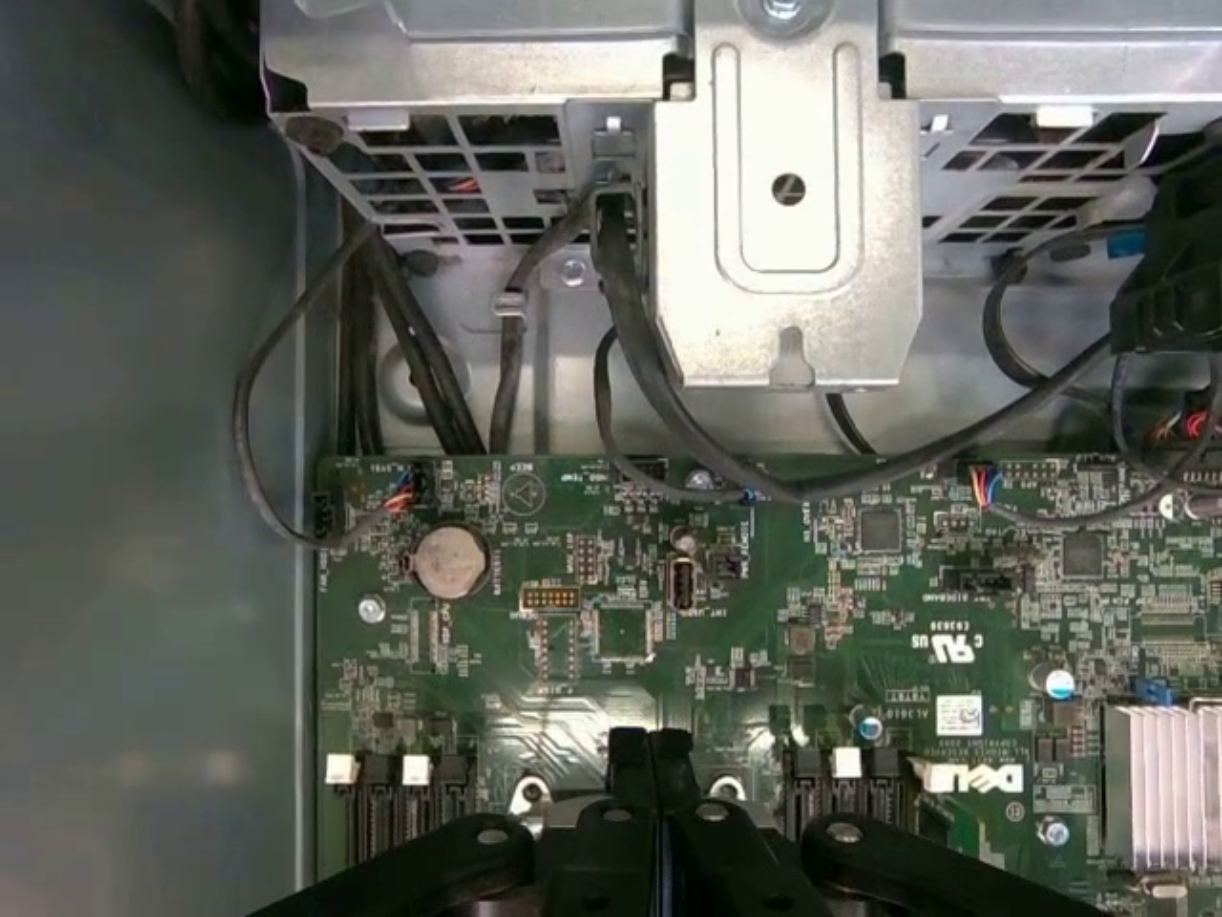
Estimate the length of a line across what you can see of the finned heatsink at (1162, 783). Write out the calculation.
True size: about 4.5 cm
Opposite edges: (1162, 707), (1162, 870)
Size in the image = 870 - 707 = 163 px
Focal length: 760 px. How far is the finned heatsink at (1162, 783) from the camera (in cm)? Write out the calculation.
Depth = focal length * true size / size in the image = 760 * 4.5 / 163 = 21.0 cm
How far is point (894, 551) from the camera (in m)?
0.22
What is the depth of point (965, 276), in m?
0.23
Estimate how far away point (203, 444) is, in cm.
16.4
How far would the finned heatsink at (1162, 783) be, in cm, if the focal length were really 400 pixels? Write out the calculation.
Depth = focal length * true size / size in the image = 400 * 4.5 / 163 = 11.0 cm
